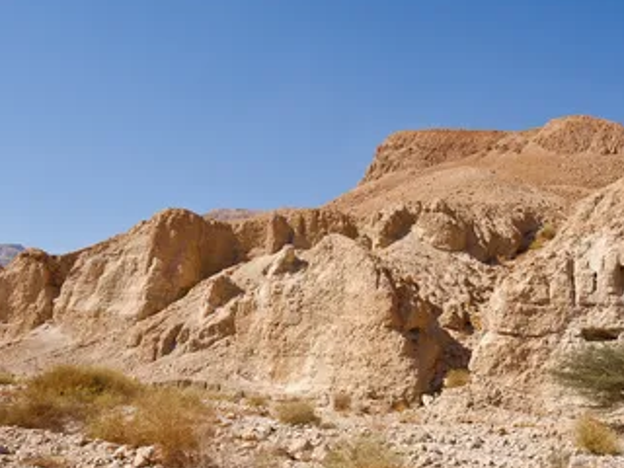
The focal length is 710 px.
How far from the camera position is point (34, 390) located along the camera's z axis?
46.6 ft

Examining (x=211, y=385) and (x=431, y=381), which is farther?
(x=211, y=385)

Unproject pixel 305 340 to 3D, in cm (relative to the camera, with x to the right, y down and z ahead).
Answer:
(-19, 315, 2078)

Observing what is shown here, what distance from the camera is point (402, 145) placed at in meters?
69.2

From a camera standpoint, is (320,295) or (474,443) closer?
(474,443)

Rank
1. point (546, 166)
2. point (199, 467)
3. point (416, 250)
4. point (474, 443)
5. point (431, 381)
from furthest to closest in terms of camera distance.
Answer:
point (546, 166) > point (416, 250) > point (431, 381) > point (474, 443) > point (199, 467)

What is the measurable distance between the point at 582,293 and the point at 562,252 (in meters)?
1.21

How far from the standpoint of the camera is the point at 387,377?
699 inches

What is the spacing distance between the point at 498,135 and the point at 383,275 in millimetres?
51887

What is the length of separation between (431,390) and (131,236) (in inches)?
740

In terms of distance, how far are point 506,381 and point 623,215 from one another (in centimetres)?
489

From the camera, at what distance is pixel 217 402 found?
1740 cm

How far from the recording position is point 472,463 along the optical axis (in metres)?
9.14

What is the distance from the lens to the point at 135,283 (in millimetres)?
29666

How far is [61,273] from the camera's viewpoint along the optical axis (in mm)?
33894

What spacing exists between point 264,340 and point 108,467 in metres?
13.3

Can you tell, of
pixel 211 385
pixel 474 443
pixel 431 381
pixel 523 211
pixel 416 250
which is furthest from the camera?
pixel 523 211

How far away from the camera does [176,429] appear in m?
8.83

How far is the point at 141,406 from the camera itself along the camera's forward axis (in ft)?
40.8

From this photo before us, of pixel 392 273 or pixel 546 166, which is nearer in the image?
pixel 392 273

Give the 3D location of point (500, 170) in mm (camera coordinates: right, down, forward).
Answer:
(13452, -4476, 50577)

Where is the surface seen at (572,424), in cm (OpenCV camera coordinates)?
(502, 366, 1327)

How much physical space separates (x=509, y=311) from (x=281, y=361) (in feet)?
25.0
